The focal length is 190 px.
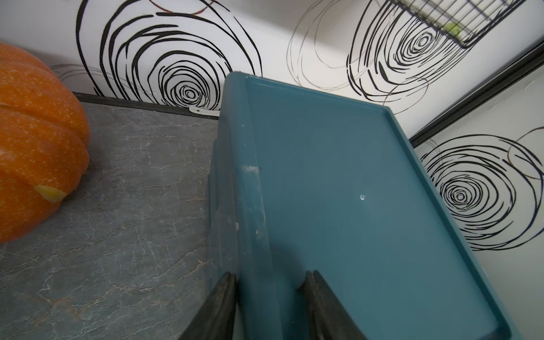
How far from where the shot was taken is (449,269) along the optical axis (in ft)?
0.46

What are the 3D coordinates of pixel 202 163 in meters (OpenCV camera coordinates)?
(-0.124, -0.015, 0.351)

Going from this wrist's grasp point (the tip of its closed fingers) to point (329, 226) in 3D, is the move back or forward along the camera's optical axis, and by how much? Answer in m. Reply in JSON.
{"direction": "forward", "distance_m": 0.023}

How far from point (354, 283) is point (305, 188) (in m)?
0.06

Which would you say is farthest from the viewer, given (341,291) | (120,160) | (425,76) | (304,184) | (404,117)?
(404,117)

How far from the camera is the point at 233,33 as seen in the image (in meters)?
0.33

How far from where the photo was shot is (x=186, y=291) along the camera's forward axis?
0.26 meters

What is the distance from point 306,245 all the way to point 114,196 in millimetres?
303

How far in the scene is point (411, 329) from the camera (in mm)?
106

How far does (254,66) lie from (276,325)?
1.313ft

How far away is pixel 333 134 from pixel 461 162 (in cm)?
69.0

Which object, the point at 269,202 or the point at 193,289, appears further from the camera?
the point at 193,289

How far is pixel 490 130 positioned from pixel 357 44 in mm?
487

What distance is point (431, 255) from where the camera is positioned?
0.14 meters

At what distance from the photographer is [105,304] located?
0.22 m

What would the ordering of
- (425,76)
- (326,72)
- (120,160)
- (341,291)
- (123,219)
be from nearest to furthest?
(341,291)
(123,219)
(120,160)
(326,72)
(425,76)

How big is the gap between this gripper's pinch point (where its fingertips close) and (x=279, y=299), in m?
0.01

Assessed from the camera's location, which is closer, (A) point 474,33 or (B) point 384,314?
(B) point 384,314

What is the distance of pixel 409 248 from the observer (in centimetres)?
13.5

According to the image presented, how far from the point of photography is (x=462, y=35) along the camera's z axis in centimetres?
19.8

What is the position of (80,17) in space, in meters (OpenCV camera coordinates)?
(-0.274, -0.209, 0.274)

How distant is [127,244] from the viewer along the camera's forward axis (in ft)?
0.84

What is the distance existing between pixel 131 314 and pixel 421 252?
0.31 metres

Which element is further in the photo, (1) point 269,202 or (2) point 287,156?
(2) point 287,156

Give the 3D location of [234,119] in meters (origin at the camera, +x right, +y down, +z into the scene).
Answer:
(-0.023, -0.033, 0.125)

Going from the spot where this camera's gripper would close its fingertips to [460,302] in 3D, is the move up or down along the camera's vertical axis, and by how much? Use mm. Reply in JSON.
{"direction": "down", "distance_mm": 32}

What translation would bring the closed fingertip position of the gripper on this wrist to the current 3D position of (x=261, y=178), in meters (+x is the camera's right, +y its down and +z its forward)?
(-0.005, -0.047, 0.020)
